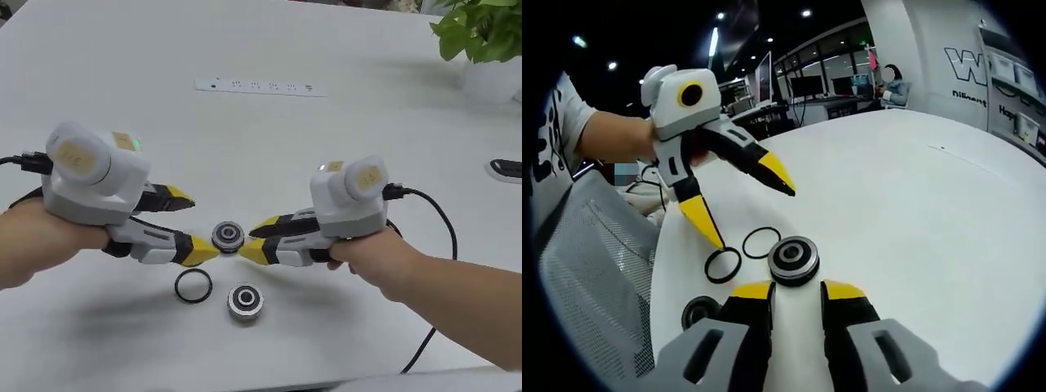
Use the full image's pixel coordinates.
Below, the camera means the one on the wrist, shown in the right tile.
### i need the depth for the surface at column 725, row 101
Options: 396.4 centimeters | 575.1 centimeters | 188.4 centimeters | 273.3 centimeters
273.3 centimeters

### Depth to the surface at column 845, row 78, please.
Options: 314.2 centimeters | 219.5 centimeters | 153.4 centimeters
219.5 centimeters

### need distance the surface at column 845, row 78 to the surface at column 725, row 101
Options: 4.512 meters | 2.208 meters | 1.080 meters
2.208 meters

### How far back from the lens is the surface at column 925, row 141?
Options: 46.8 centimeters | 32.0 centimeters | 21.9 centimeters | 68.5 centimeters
32.0 centimeters

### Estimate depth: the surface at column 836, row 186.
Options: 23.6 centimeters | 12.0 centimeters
23.6 centimeters

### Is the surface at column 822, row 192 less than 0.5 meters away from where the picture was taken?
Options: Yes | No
Yes

